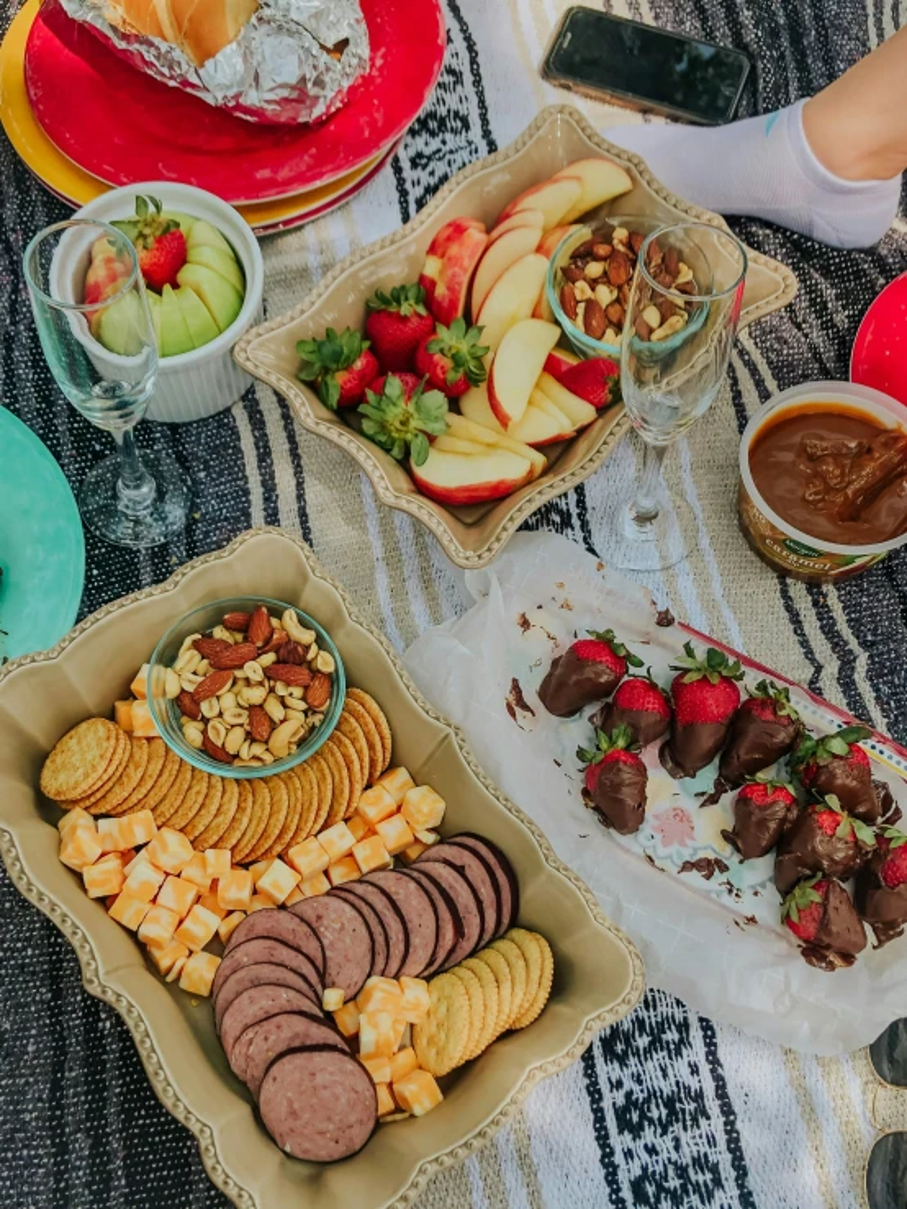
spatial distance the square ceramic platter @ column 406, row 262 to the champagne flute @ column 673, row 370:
21.1cm
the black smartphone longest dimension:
13.4cm
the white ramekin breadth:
12.2cm
